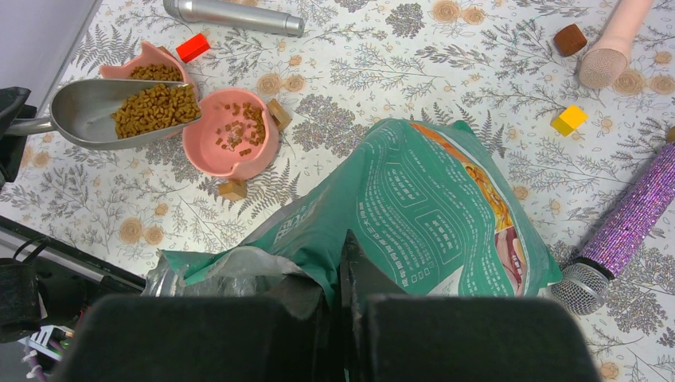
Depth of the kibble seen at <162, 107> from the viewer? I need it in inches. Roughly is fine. Its depth is about 15 in.
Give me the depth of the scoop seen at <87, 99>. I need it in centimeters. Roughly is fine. Somewhere near 36 cm.
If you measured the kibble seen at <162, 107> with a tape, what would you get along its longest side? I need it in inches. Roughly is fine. around 4 in
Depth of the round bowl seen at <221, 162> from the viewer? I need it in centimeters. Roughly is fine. 48 cm from the camera.
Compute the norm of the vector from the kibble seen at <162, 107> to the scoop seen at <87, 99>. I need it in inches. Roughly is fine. Best guess: 3 in.
